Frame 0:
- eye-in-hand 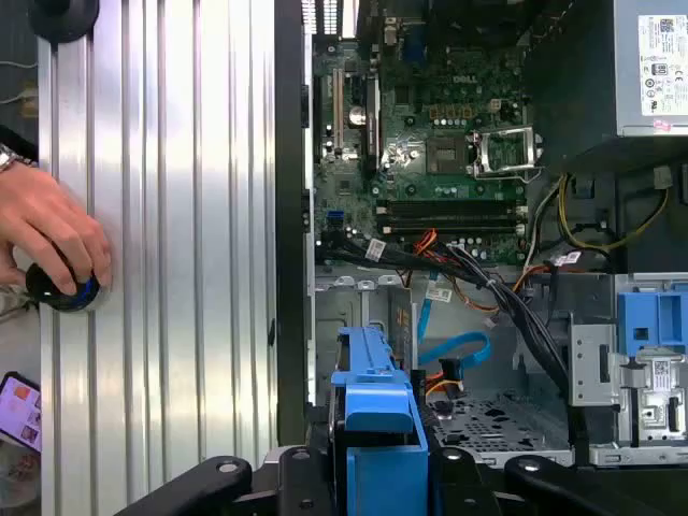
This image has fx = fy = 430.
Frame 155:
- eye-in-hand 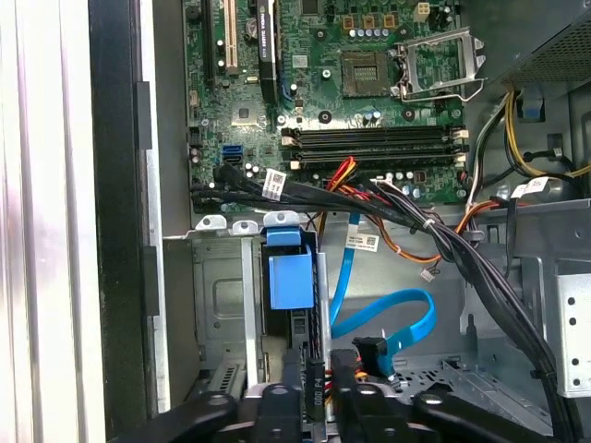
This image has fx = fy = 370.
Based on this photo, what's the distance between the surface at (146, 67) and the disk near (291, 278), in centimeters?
12.1 cm
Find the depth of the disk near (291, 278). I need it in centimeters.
18.0 cm
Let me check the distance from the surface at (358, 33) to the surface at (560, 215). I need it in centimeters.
21.8 cm
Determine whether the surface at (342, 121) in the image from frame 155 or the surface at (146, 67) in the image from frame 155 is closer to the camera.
the surface at (146, 67) in the image from frame 155
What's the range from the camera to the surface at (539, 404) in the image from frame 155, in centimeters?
24.8 cm
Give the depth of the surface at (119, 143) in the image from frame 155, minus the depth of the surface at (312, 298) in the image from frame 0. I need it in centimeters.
-14.6 cm
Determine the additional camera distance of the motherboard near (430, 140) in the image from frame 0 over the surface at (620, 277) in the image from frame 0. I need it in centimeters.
14.3 cm
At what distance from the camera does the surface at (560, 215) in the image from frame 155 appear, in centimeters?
21.7 cm
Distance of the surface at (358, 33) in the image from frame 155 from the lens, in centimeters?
32.0 cm
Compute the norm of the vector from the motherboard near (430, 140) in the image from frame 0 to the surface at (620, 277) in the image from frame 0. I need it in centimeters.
23.2 cm
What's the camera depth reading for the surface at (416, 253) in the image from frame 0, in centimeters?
39.8 cm
